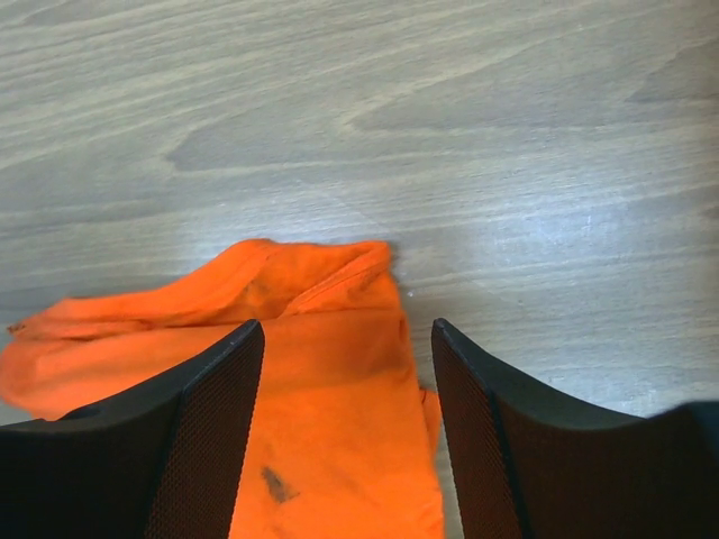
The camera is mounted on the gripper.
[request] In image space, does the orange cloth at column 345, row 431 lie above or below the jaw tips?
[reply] The orange cloth at column 345, row 431 appears below the jaw tips in the image.
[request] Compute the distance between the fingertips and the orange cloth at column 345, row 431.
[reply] Distance is 82 mm.
